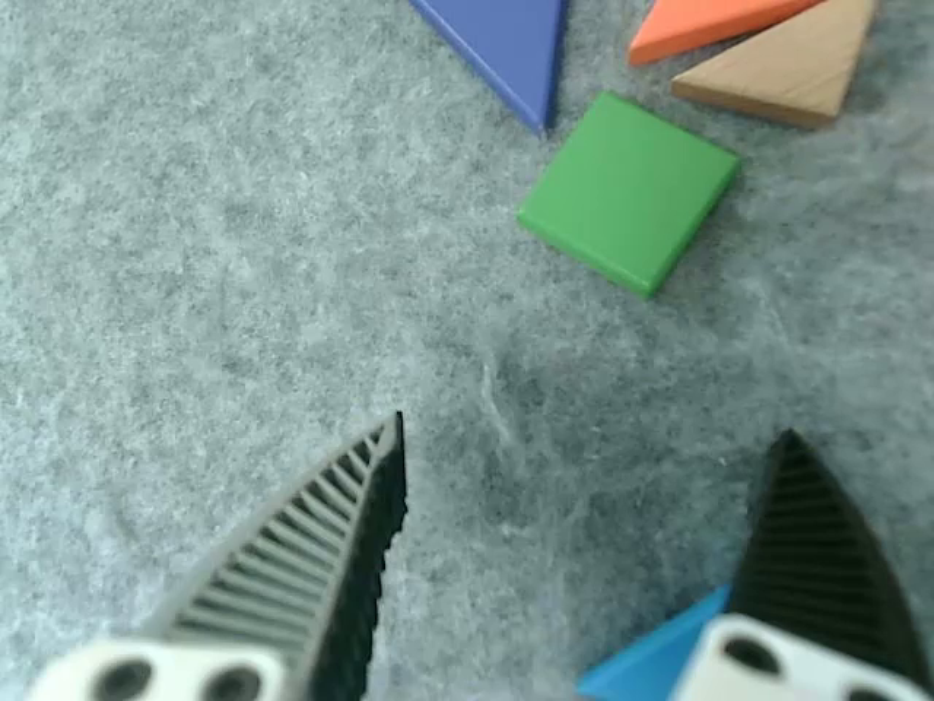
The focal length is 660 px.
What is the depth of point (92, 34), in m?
0.20
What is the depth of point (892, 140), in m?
0.14
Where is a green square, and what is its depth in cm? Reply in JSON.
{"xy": [628, 190], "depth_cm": 14.3}
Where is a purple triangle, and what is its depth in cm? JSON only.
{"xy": [507, 37], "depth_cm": 15.7}
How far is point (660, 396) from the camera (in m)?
0.14
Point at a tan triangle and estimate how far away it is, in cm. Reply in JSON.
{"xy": [790, 73], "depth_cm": 14.0}
